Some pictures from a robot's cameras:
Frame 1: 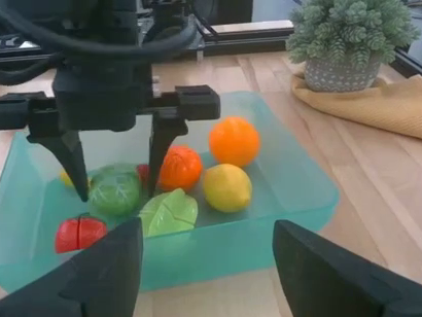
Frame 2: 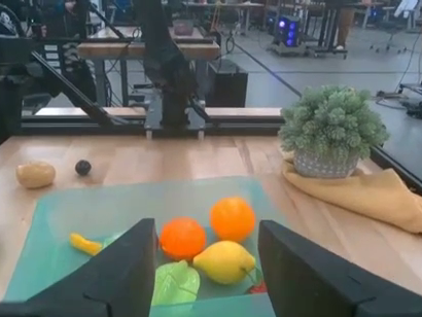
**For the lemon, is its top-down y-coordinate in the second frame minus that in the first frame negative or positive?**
Positive

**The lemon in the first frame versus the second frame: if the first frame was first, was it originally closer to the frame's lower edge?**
No

